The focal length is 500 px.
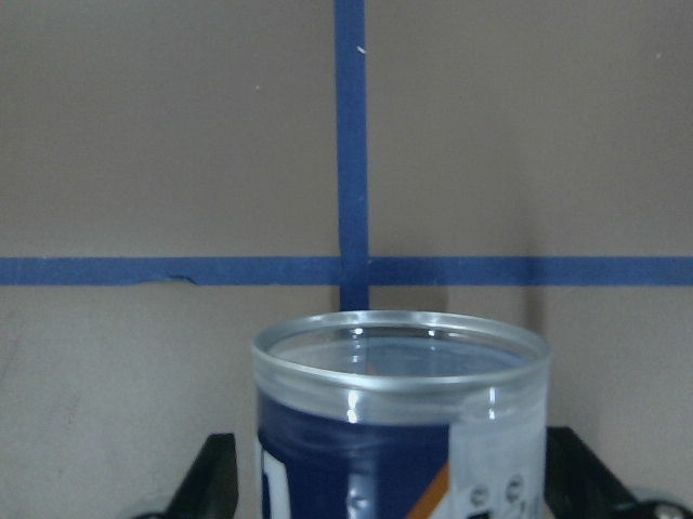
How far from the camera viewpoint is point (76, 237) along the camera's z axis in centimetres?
17.7

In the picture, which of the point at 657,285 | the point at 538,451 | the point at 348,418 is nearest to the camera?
the point at 348,418

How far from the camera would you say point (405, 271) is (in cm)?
17.3

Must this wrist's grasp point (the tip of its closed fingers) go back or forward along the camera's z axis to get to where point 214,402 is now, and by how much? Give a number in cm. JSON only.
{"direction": "forward", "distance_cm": 1.9}

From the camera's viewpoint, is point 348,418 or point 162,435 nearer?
point 348,418

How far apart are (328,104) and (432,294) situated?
0.242 ft

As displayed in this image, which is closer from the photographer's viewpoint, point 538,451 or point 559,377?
point 538,451

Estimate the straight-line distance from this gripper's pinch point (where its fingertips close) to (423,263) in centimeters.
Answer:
6.0

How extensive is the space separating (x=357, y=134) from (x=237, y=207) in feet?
0.158

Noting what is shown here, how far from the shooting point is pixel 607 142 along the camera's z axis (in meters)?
0.166

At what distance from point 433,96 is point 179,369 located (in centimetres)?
12.9

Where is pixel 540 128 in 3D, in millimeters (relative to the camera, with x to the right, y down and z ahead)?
(64, -44, 167)

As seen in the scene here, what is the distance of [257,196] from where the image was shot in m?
0.173

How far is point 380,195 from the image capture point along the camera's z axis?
6.73 inches

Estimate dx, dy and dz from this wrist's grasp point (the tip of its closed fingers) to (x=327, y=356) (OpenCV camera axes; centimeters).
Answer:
(-1.9, -2.5, 1.1)

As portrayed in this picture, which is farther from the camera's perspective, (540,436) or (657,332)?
(657,332)

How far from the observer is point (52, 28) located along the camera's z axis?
0.562ft

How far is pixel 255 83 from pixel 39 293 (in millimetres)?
107

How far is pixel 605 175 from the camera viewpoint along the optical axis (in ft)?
0.548

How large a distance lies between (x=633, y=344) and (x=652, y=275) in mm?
24

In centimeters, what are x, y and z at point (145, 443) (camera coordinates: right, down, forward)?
(-7.3, 6.6, 18.2)

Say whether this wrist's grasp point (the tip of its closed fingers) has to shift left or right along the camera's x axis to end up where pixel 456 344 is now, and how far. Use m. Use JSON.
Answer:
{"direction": "right", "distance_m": 0.025}

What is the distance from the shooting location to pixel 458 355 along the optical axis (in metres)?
0.169

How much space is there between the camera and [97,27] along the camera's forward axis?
0.560 ft

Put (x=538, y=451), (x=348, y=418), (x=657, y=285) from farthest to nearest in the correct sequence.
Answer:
(x=657, y=285)
(x=538, y=451)
(x=348, y=418)

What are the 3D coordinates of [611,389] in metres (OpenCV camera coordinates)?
(0.091, 0.044, 0.173)

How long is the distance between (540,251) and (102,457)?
0.173 m
